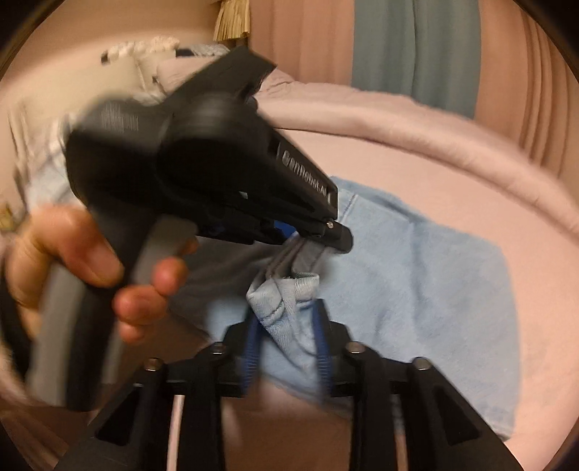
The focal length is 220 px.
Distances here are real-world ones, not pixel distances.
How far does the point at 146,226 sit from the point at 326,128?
49.3 cm

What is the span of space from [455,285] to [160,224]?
0.624 feet

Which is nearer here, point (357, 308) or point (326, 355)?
point (326, 355)

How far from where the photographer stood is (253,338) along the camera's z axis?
95 millimetres

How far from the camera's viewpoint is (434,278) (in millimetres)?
140

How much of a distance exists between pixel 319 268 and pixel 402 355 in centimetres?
8.1

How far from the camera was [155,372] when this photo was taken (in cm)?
6.3

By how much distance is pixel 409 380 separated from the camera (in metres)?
0.065

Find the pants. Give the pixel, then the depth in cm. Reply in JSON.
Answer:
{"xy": [434, 283], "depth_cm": 13.7}

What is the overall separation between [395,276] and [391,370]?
8.8 centimetres

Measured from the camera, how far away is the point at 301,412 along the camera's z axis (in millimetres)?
112

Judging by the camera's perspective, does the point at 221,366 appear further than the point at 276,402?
No

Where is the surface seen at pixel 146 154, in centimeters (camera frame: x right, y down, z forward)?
(-3.9, -2.5, 4.8)

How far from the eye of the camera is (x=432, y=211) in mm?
250

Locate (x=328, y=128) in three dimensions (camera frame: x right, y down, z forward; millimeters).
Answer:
(91, -273, 461)

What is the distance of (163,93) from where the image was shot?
0.584 meters

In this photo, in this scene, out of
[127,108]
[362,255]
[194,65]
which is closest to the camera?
[127,108]

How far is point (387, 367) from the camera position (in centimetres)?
7.3
